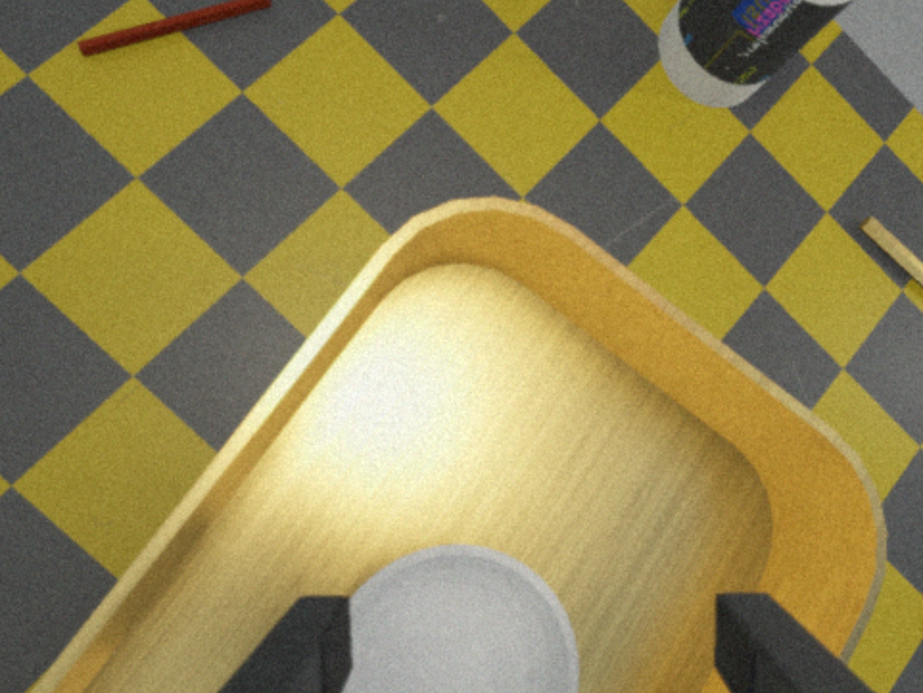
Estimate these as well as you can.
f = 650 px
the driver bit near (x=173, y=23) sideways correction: left 11.1 cm
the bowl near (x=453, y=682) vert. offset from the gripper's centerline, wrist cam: down 4.9 cm
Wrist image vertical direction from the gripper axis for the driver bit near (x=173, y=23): up
